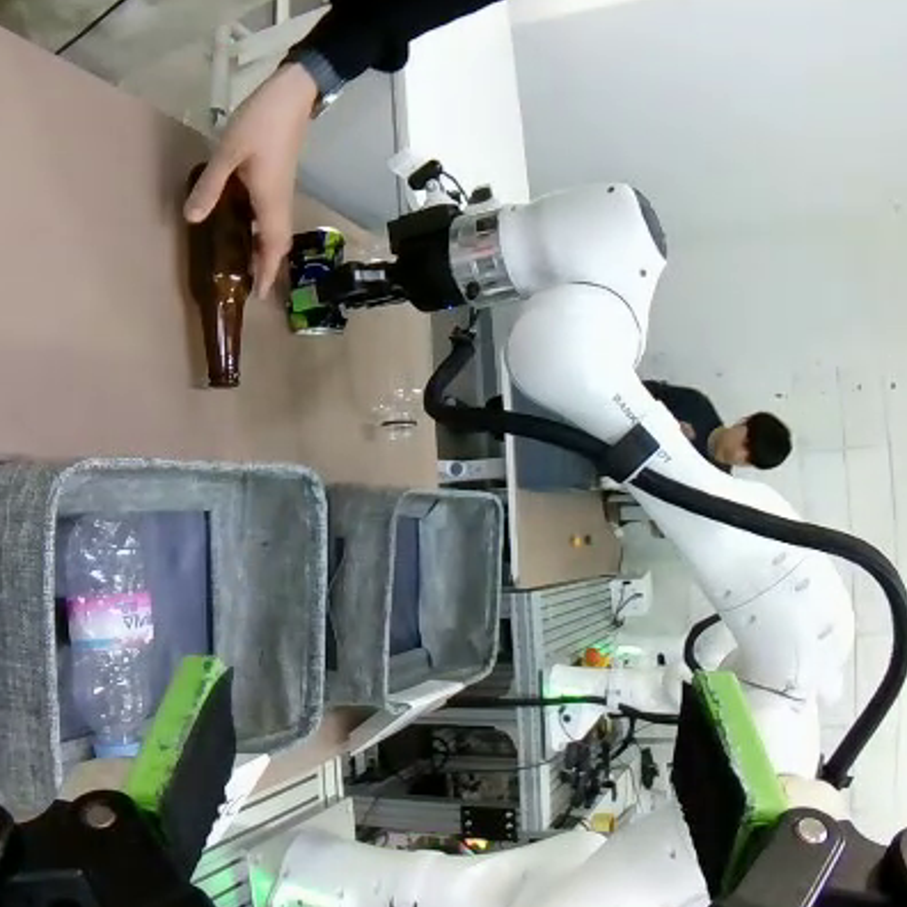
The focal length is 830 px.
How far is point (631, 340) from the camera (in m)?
0.642
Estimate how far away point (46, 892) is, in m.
0.093
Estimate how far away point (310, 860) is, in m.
0.938
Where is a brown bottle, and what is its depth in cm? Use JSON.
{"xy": [223, 280], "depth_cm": 66.3}
